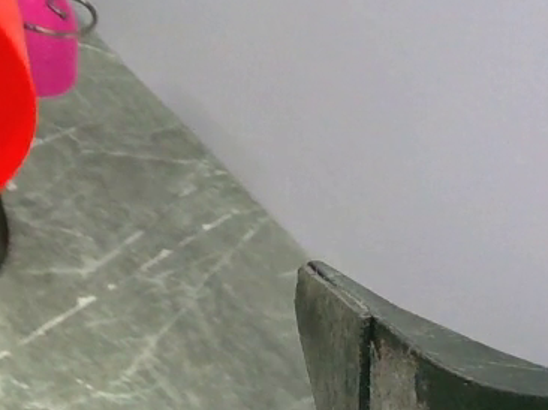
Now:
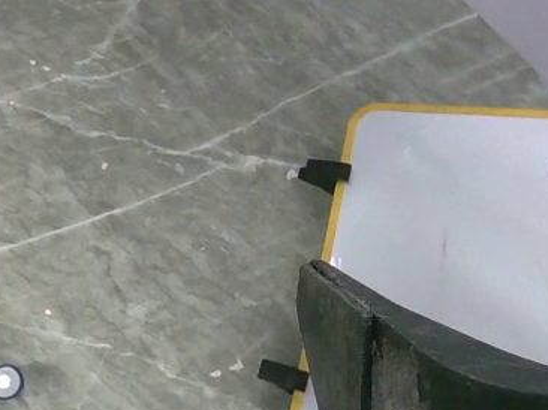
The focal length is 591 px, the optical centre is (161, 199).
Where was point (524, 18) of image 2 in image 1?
hidden
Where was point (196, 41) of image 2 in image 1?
[196, 370]
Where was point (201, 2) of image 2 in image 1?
[201, 341]
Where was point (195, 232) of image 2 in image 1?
out of view
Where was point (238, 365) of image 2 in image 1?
out of view
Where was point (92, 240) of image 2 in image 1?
out of view
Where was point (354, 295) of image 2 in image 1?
on the gripper
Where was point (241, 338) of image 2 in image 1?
out of view
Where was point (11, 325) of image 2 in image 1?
out of view
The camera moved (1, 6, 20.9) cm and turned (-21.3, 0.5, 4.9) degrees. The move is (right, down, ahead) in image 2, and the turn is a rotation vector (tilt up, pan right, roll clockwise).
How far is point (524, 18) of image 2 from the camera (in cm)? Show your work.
Same point in image 1: hidden, so can't triangulate
Depth by eye ≈ 49.9 cm
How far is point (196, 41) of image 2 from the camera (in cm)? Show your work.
Same point in image 1: (196, 370)
Lens distortion: small
With the camera's turn undone = (196, 370) rotated by (21.3, -0.5, -4.9) degrees = (194, 143)
Shift in y = 143 - 41 = 102 px
Pixels from centre = 143 - 199 = -56 px
Depth = (focal length * move down - pixels from centre * move ahead) / shift = (591 * 6 - (-56) * 20.9) / 102 = (3546 - (-1170.4)) / 102 = 4716.4 / 102 = 46.2 cm
